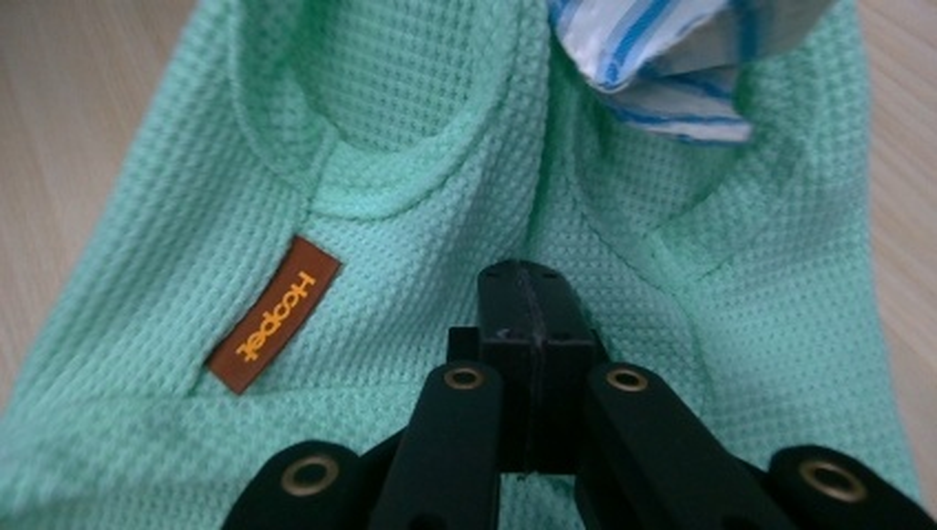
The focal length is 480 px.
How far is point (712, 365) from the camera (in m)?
0.09
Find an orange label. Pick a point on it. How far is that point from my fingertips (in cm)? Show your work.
Where the fingertips would meet: pixel (505, 292), depth ≈ 11.2 cm
Orange label: pixel (246, 352), depth ≈ 9.4 cm
Forward = object depth - fingertip depth = 9.4 - 11.2 = -1.8 cm
Right of the fingertips ≈ -5.2 cm
Down from the fingertips ≈ 1.1 cm
Straight-line distance = sqrt(forward^2 + right^2 + down^2) = sqrt((-1.8)^2 + (-5.2)^2 + 1.1^2) = 5.6 cm
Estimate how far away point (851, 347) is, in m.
0.09
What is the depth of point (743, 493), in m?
0.05
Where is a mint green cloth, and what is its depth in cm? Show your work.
Pixel: (394, 131)
Edge pixels: (75, 270), (865, 233)
Span in pixels = sqrt((865 - 75)^2 + (270 - 233)^2) = 791 px
Physical span ≈ 18.0 cm
Distance from the camera = focal length * physical span / span in pixels = 480 * 18.0 / 791 = 10.9 cm
